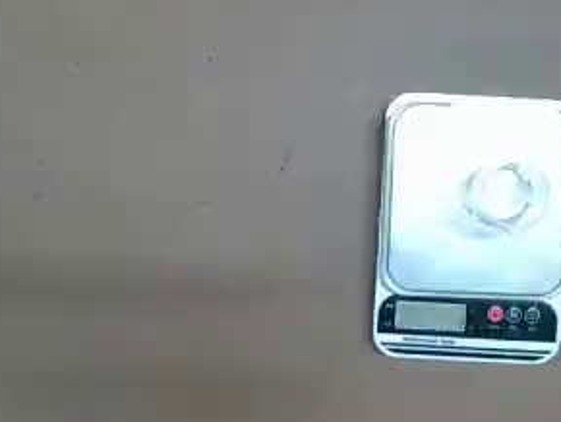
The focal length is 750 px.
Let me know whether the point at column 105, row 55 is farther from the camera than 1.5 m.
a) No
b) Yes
a)
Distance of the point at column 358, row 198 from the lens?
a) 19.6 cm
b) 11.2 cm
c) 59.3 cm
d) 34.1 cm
c)
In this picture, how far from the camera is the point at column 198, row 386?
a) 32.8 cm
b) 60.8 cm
b)
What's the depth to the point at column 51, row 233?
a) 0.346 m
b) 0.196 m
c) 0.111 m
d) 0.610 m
d)
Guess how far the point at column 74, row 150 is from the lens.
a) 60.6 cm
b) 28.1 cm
a)
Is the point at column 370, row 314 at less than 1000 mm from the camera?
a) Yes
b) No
a)
